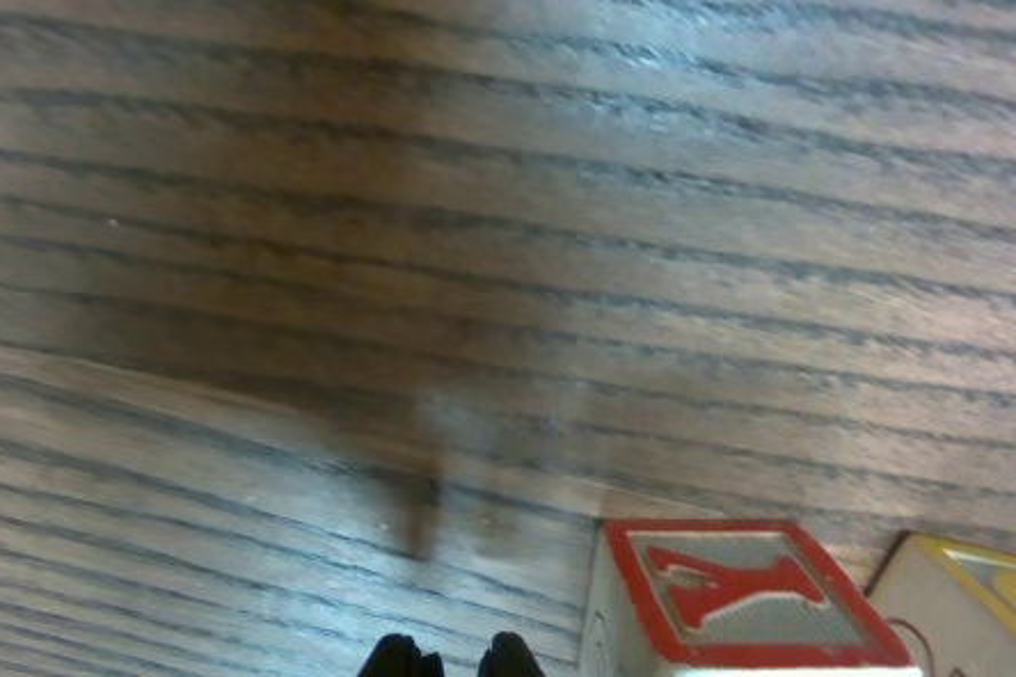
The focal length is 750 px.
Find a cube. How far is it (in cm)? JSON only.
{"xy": [747, 673], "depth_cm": 8.0}
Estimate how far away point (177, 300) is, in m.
0.093
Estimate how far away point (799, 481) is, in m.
0.104
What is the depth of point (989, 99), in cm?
8.5
